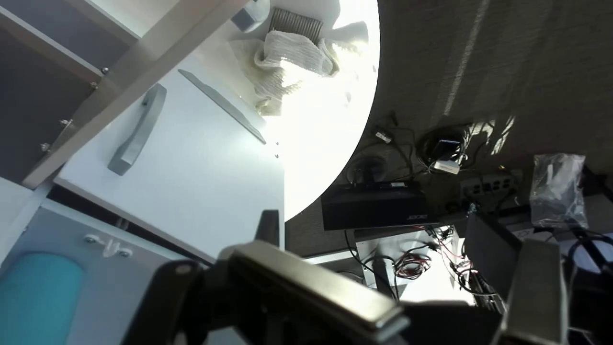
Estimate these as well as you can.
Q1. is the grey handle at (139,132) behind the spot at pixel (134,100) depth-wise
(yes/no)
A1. yes

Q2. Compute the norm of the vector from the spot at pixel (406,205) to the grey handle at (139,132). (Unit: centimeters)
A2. approximately 145.0 cm

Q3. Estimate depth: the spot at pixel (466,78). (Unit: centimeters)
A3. approximately 145.2 cm

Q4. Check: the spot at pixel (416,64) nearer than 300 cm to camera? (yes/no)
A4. yes

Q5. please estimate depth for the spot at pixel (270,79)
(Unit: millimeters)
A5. approximately 534 mm

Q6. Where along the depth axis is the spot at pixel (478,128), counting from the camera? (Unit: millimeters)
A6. approximately 1639 mm

